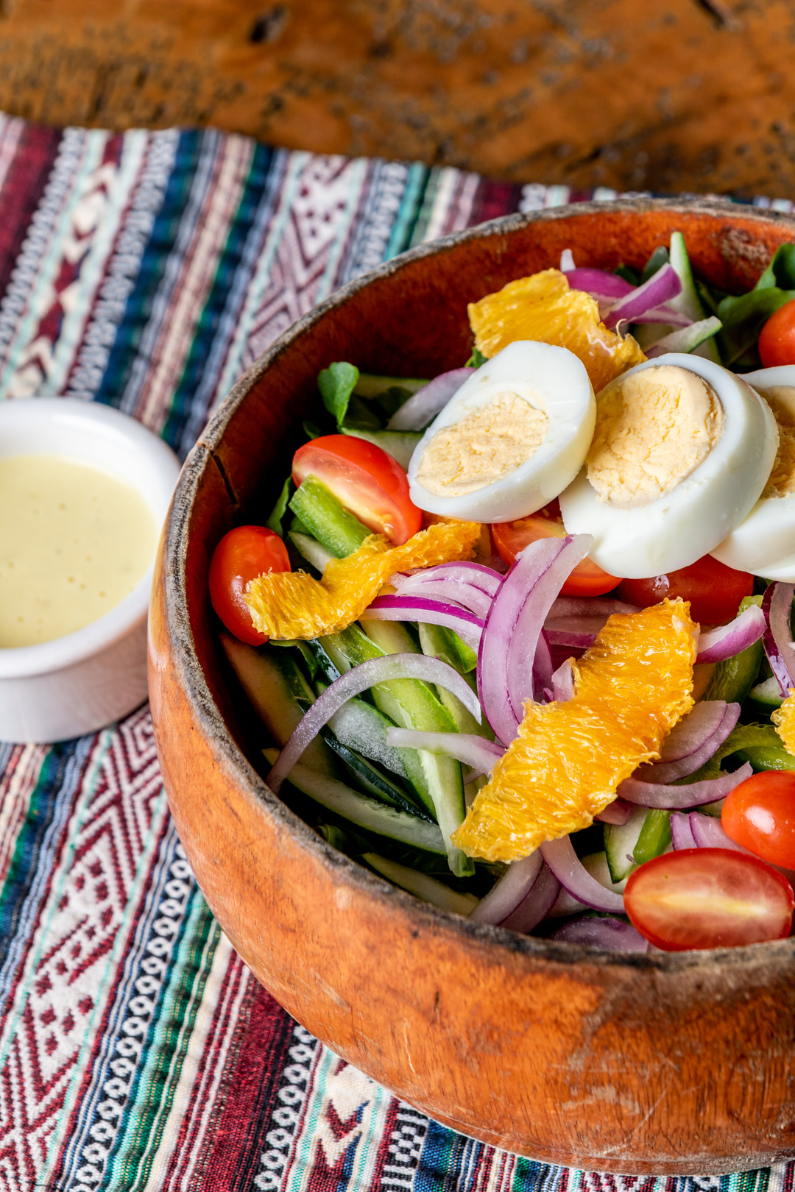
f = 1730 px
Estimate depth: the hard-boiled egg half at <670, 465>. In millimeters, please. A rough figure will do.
The hard-boiled egg half at <670, 465> is at a depth of 365 millimetres.
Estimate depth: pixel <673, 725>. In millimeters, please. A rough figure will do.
Pixel <673, 725> is at a depth of 352 millimetres.
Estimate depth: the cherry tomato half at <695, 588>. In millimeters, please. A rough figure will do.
The cherry tomato half at <695, 588> is at a depth of 374 millimetres.
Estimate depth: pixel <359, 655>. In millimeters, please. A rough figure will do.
Pixel <359, 655> is at a depth of 380 millimetres.
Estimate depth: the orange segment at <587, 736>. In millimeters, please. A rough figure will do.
The orange segment at <587, 736> is at a depth of 342 millimetres.
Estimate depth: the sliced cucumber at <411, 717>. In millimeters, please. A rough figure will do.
The sliced cucumber at <411, 717> is at a depth of 370 millimetres.
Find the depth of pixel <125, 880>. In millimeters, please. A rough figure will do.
Pixel <125, 880> is at a depth of 437 millimetres.
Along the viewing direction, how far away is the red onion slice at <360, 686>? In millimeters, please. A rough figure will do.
In this image, the depth of the red onion slice at <360, 686> is roughly 369 millimetres.
